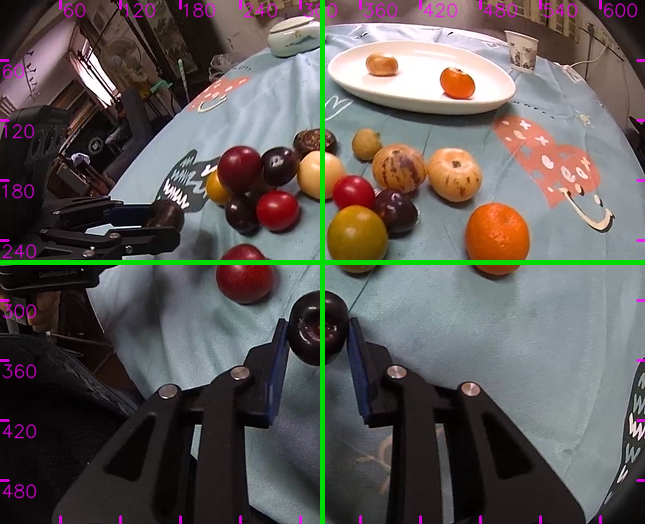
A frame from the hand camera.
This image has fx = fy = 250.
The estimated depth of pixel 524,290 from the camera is 0.12 m.
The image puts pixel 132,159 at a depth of 1.41 m.
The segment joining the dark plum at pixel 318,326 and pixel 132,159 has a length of 2.14 m.
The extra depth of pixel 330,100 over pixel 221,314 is 0.09 m.
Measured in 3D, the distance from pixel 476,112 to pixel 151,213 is 0.31 m.
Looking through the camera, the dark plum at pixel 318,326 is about 0.11 m away.
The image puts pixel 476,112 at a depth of 0.18 m.
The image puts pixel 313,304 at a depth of 0.11 m.
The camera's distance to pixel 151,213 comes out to 0.16 m.
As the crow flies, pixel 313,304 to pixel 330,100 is 0.27 m.
